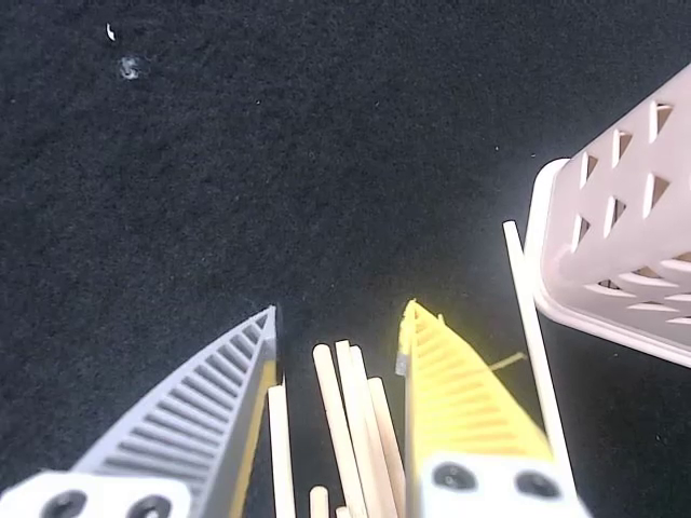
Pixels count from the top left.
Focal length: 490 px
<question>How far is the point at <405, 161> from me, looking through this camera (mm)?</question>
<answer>200 mm</answer>
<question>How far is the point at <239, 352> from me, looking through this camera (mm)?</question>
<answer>113 mm</answer>
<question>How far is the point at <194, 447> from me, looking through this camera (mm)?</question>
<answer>87 mm</answer>
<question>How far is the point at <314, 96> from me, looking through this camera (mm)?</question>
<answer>200 mm</answer>
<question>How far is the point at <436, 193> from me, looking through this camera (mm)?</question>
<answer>198 mm</answer>
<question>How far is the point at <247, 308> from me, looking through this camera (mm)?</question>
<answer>167 mm</answer>
